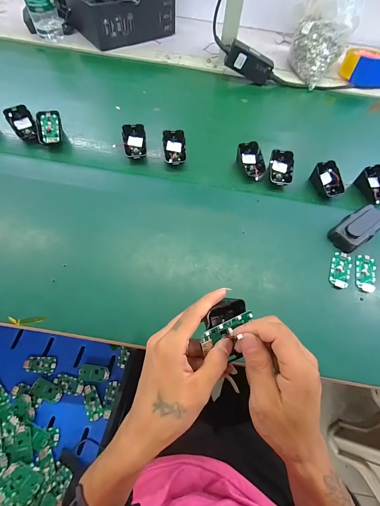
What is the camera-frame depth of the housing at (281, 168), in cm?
48.1
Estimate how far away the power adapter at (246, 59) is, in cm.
61.3
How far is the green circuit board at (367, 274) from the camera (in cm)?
41.3
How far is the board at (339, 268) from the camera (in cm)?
41.3
